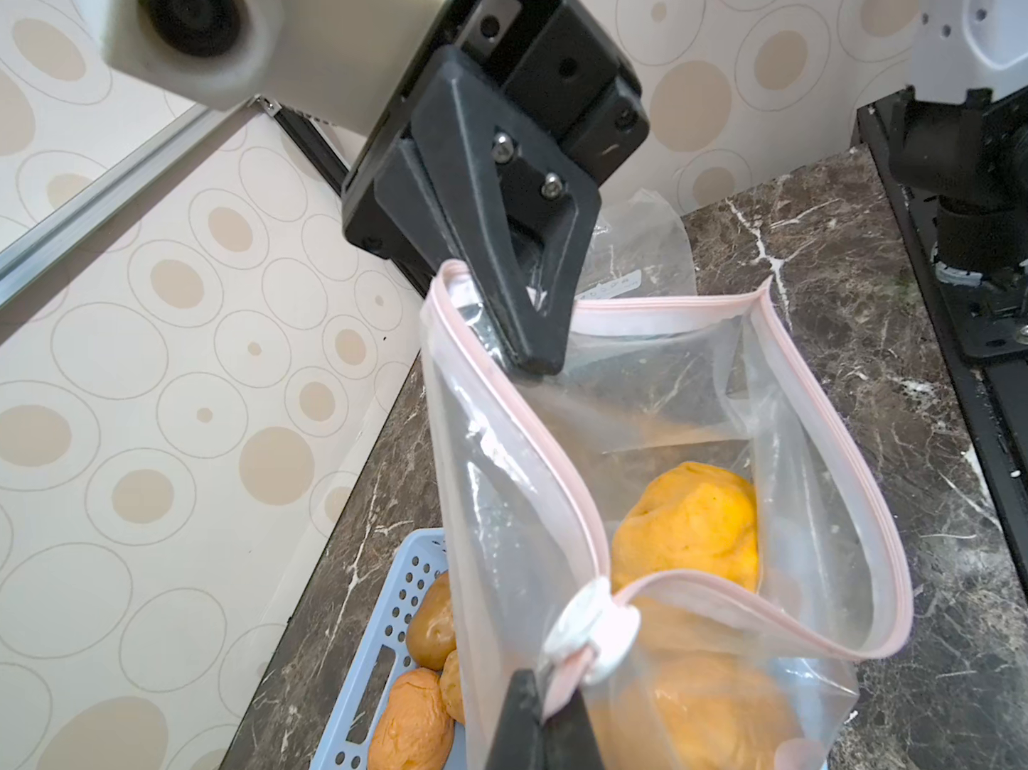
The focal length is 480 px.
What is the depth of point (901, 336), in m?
0.392
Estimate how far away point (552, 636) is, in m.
0.080
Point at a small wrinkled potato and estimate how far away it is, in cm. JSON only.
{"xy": [413, 735], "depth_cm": 36.2}
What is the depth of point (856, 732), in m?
0.270
